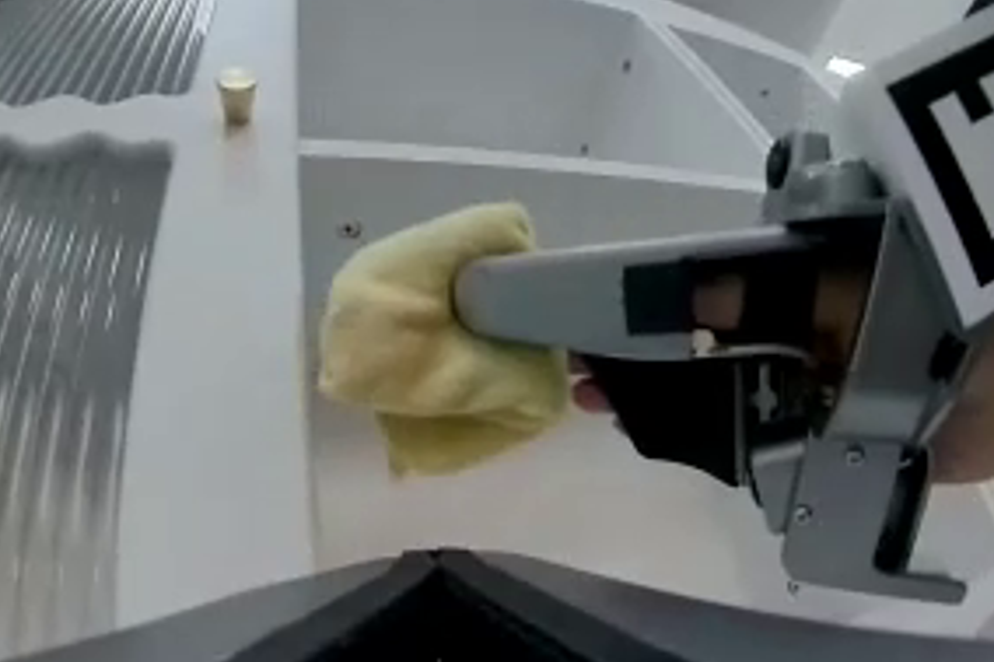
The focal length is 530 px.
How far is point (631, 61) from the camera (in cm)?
57.8
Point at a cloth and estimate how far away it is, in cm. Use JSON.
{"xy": [435, 334], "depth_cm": 17.3}
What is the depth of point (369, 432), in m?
0.438
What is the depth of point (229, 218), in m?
0.214
